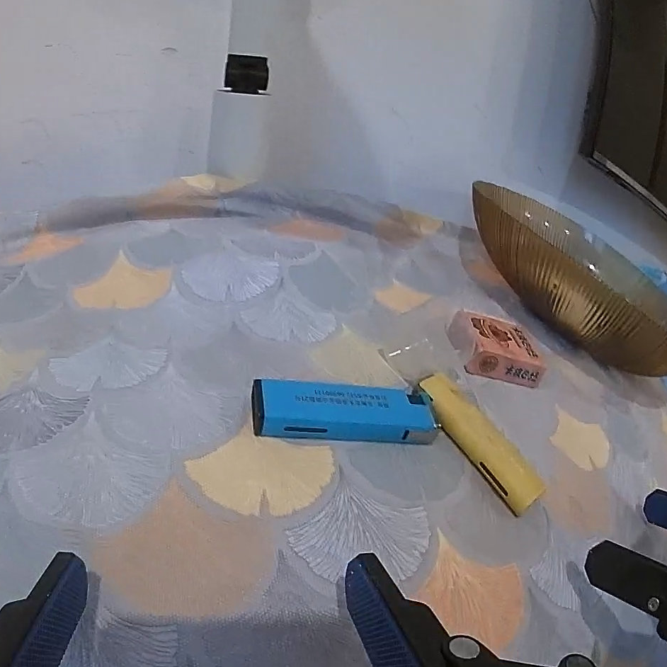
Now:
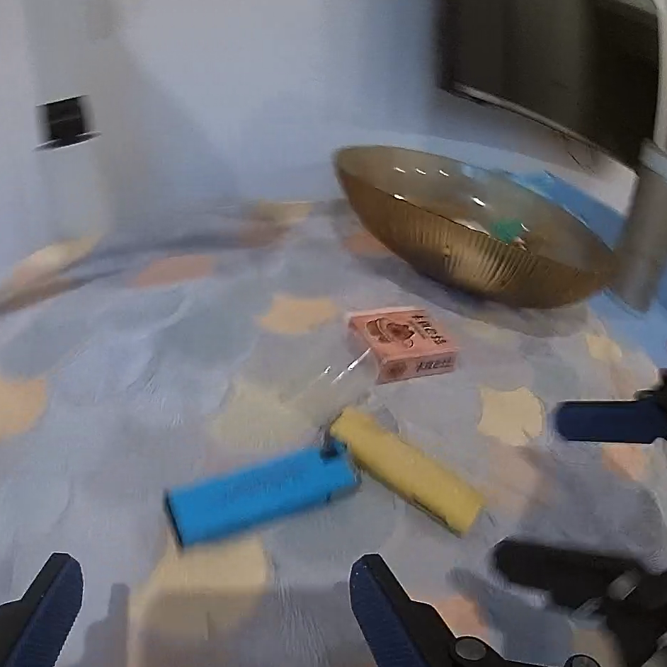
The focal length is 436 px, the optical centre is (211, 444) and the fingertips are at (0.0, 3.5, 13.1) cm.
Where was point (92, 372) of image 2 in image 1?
[215, 279]
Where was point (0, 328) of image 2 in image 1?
[137, 228]
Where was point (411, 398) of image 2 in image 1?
[495, 393]
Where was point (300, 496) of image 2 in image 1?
[379, 424]
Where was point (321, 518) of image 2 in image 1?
[393, 452]
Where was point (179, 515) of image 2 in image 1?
[263, 397]
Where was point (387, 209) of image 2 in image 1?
[510, 233]
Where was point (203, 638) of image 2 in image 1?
[253, 512]
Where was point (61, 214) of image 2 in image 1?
[220, 153]
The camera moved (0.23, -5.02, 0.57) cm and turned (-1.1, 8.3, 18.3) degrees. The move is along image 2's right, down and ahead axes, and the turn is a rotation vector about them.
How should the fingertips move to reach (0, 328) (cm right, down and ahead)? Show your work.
Same point in image 1: (137, 228)
Lens distortion: too large to triangulate
Depth by eye: about 24.5 cm
Right of the camera: about -13.3 cm
Down from the camera: about -7.3 cm
From the fingertips = (right, down, depth) - fingertips = (-13.3, -7.3, 24.5) - (0.0, 3.5, 13.1) = (-13.3, -10.8, 11.4) cm
Would closing now pinch that exact spot? no
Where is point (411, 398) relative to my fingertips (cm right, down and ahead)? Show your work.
Same point in image 1: (495, 393)
Lens distortion: too large to triangulate
Depth by eye: about 21.2 cm
Right of the camera: about 10.5 cm
Down from the camera: about -2.4 cm
From the fingertips = (right, down, depth) - fingertips = (10.5, -2.4, 21.2) - (0.0, 3.5, 13.1) = (10.5, -5.9, 8.1) cm
Would closing now pinch that exact spot? no
